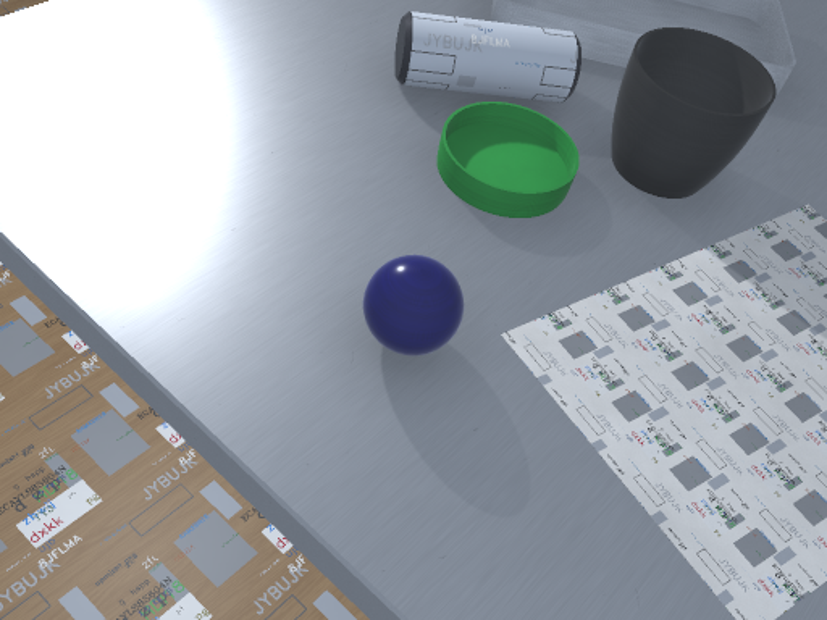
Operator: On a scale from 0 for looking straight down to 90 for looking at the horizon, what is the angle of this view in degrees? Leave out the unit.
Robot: 42
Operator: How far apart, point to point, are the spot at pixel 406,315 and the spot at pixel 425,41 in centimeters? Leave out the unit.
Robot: 26
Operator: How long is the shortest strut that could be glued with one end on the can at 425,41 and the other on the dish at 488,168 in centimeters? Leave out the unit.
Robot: 2
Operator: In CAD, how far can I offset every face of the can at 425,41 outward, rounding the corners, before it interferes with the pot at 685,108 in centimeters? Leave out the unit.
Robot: 4
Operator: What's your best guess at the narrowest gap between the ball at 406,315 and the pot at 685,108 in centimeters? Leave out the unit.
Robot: 20
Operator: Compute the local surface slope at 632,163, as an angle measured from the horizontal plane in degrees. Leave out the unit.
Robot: 74
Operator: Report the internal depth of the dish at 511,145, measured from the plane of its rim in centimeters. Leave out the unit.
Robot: 2
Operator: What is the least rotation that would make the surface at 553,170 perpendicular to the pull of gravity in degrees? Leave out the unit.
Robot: 0
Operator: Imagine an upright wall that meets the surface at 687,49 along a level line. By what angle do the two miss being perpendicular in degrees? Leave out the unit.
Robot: 88
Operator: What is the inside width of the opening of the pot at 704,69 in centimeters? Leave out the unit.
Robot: 10
